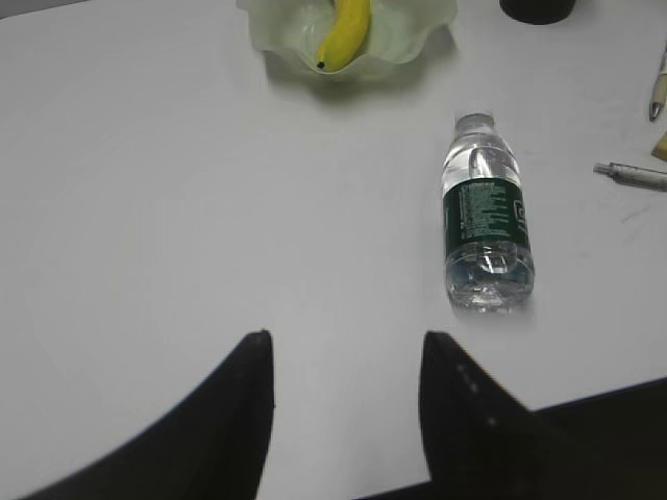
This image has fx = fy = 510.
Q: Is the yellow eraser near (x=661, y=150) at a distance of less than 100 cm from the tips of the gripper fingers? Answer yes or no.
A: yes
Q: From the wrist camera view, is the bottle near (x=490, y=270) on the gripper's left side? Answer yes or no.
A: no
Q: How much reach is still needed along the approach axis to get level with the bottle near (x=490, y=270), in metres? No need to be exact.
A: 0.21
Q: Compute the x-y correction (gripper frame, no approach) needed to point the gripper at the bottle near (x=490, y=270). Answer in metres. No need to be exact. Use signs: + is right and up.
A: 0.10, -0.07
